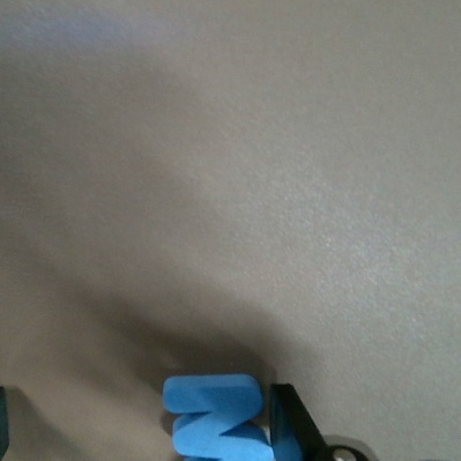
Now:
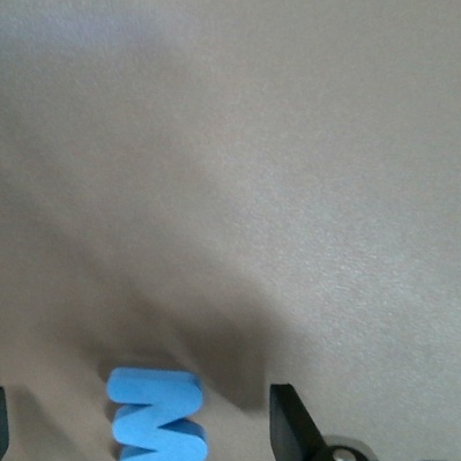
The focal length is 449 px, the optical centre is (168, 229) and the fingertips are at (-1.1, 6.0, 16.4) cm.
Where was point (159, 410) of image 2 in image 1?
[218, 416]
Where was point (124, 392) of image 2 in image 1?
[180, 401]
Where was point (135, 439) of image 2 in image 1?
[197, 449]
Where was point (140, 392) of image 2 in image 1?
[197, 400]
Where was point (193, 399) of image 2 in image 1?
[253, 402]
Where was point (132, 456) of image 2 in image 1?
out of view
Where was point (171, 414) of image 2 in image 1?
[231, 419]
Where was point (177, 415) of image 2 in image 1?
[237, 420]
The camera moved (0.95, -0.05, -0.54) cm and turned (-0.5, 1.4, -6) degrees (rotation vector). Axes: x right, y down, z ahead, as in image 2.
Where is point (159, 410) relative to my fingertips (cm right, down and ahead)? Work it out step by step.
Same point in image 1: (218, 416)
Lens distortion: small
Corrected for the turn = (218, 416) rotated by (0.5, -1.4, 6) degrees = (187, 415)
Shift in x = 187 - 159 = 28 px
Pixels from centre = 187 - 168 = 19 px
Depth = (focal length * move right - pixels from centre * move ahead) / shift = (449 * 0.95 - 19 * (-0.54)) / 28 = (426.55 - (-10.26)) / 28 = 436.81 / 28 = 15.6 cm
Right of the camera = (x - centre x) * depth / focal length = (159 - 168) * 15.6 / 449 = -0.3 cm
Down from the camera = (y - centre y) * depth / focal length = (410 - 229) * 15.6 / 449 = 6.3 cm
Offset = (right, down, depth) - fingertips = (-0.3, 6.3, 15.6) - (-1.1, 6.0, 16.4) = (0.8, 0.3, -0.8) cm
Between the fingers? yes
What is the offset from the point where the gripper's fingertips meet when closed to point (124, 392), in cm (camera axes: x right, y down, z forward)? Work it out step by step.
Same point in image 1: (180, 401)
Lens distortion: small
Corrected for the turn = (180, 401) rotated by (0.5, -1.4, 6) degrees = (151, 396)
Shift in x = 151 - 124 = 27 px
Pixels from centre = 151 - 168 = -17 px
Depth = (focal length * move right - pixels from centre * move ahead) / shift = (449 * 0.95 - (-17) * (-0.54)) / 27 = (426.55 - 9.18) / 27 = 417.37 / 27 = 15.5 cm
Right of the camera = (x - centre x) * depth / focal length = (124 - 168) * 15.5 / 449 = -1.5 cm
Down from the camera = (y - centre y) * depth / focal length = (392 - 229) * 15.5 / 449 = 5.6 cm
Offset = (right, down, depth) - fingertips = (-1.5, 5.6, 15.5) - (-1.1, 6.0, 16.4) = (-0.4, -0.4, -0.9) cm
Between the fingers? yes
